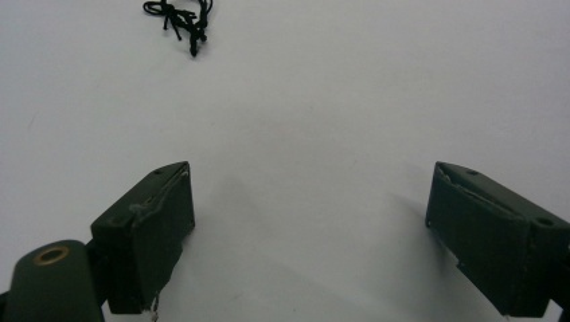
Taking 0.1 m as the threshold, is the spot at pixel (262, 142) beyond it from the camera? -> yes
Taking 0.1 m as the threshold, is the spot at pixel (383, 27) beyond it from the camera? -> yes
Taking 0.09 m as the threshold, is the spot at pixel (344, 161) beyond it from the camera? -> yes
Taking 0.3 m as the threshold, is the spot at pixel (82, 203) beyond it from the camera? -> no
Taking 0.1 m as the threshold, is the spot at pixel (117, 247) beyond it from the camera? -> no
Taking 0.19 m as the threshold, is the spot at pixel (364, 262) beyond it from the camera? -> no
